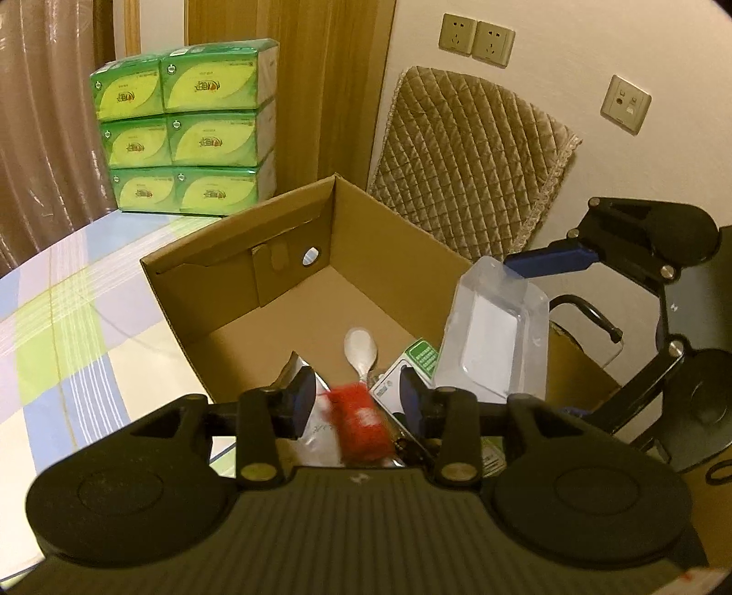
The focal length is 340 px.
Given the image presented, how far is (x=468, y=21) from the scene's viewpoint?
503 millimetres

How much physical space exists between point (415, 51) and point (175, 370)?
30.07 inches

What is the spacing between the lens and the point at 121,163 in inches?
15.09

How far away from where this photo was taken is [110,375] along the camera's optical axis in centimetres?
27.7

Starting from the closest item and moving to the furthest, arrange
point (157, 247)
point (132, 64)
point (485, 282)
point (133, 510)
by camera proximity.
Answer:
1. point (133, 510)
2. point (485, 282)
3. point (132, 64)
4. point (157, 247)

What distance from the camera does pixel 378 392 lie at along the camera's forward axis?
9.73 inches

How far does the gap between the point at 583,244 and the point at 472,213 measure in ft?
1.764

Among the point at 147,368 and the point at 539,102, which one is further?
the point at 539,102

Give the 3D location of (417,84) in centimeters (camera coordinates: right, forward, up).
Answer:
(12.1, 61.8, 43.3)

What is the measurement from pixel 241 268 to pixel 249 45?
261mm

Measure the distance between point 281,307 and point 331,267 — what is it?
8.5 centimetres

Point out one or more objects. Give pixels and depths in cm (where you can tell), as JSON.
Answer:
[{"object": "white spoon", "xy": [362, 349], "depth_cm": 32.4}, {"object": "silver packet", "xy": [293, 371]}, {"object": "quilted cushion", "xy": [471, 160], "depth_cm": 62.0}, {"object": "green-and-white carton", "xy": [413, 361]}, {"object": "open cardboard box", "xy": [293, 239], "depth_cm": 33.5}]

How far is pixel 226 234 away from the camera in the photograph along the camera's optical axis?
26.8 cm

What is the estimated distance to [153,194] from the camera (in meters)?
0.421

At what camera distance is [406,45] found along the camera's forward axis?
631 millimetres

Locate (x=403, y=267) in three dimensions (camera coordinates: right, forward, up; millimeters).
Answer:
(41, 321, 22)

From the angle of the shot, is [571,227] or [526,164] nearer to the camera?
[526,164]

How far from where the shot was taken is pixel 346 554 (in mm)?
39
